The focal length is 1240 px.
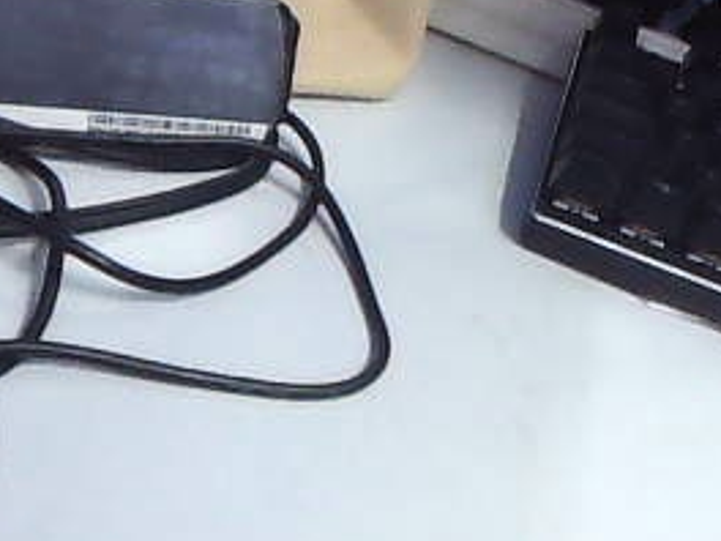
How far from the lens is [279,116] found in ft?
1.277

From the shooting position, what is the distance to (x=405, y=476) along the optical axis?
310 millimetres

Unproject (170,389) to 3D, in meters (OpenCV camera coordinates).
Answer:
(-0.047, 0.029, 0.310)

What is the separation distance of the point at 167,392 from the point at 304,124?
0.413 ft

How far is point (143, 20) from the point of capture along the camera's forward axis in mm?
358

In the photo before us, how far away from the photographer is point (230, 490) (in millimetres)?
289

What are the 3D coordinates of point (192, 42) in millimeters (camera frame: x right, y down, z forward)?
(-48, -66, 366)

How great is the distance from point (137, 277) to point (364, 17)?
0.157 meters

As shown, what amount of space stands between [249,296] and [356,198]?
0.233 feet

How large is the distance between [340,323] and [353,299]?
0.013 metres

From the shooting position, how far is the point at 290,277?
0.360 meters

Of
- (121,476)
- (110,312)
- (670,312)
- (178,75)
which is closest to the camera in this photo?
(121,476)

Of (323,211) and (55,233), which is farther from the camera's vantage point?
(323,211)

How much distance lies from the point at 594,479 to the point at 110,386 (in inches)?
5.10

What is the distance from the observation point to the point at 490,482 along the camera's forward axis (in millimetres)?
318

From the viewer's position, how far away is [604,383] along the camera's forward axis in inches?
14.45

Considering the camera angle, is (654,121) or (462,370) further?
(654,121)

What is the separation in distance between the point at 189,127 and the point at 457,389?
114mm

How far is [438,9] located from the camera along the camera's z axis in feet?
1.675

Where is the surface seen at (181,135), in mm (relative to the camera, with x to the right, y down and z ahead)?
(-53, -40, 379)

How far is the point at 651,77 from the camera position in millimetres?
466

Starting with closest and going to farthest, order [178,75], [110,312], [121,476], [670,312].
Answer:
1. [121,476]
2. [110,312]
3. [178,75]
4. [670,312]

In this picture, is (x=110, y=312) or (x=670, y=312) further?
(x=670, y=312)
